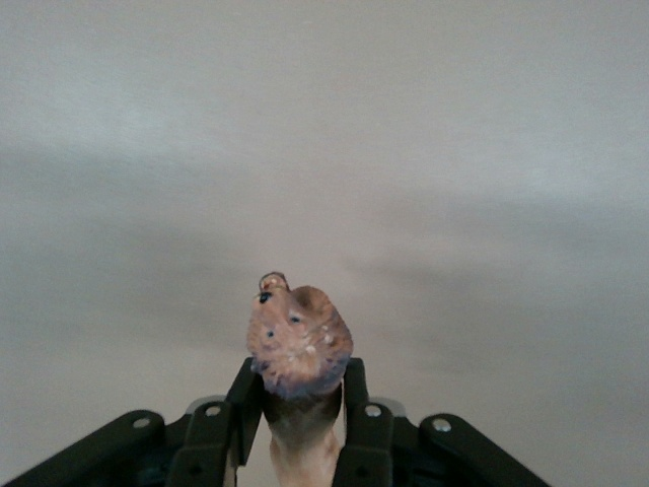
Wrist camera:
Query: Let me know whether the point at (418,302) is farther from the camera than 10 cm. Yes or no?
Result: yes
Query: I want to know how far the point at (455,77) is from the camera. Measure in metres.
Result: approx. 0.270 m
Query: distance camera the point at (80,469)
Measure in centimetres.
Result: approx. 9.0 cm
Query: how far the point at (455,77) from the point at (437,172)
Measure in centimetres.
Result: approx. 6.6 cm
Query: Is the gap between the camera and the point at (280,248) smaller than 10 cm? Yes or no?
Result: no
